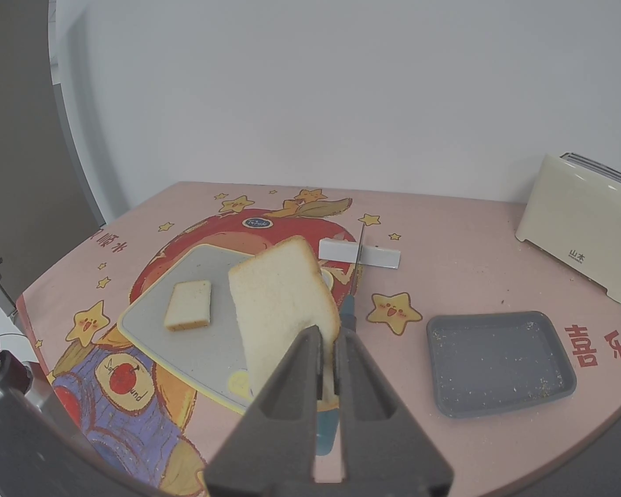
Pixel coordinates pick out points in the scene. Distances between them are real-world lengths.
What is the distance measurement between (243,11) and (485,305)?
0.710 meters

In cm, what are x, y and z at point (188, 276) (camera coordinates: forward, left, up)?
(33.4, 18.7, -4.7)

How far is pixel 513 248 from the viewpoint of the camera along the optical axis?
0.302 m

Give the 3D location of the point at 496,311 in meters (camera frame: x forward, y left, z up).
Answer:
(0.226, -0.223, -0.085)

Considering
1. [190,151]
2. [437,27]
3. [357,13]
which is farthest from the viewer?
[190,151]

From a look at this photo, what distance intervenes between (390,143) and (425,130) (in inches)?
3.09

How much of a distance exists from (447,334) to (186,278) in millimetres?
356

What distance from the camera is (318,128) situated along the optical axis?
463mm

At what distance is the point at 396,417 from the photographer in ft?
0.171

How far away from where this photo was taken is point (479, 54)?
0.860 ft

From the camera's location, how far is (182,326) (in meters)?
0.257

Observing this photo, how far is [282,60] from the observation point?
38.9 centimetres

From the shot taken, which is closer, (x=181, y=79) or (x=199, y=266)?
(x=199, y=266)

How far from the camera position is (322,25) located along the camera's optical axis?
322 millimetres

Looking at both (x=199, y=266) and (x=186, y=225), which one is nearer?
(x=199, y=266)

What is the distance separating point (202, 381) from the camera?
0.689 ft

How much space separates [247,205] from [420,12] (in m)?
0.541

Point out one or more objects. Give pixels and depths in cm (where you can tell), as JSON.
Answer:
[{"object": "cream toaster", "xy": [594, 221]}, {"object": "grey plate", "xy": [497, 363], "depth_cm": 17.8}, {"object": "grey cutting board", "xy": [213, 344], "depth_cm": 24.4}, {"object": "small white block", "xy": [383, 258], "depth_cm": 31.0}]
